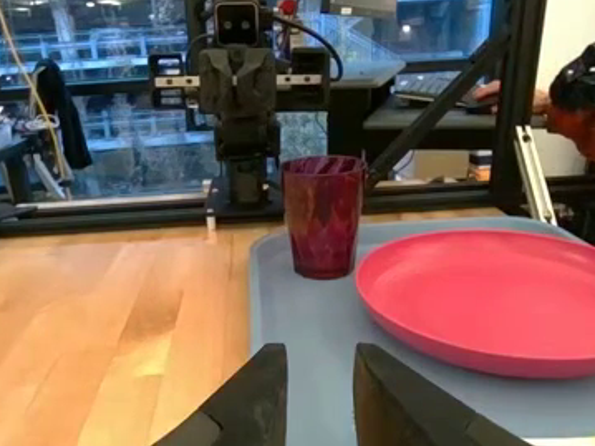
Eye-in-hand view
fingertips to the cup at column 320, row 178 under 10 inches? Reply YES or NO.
NO.
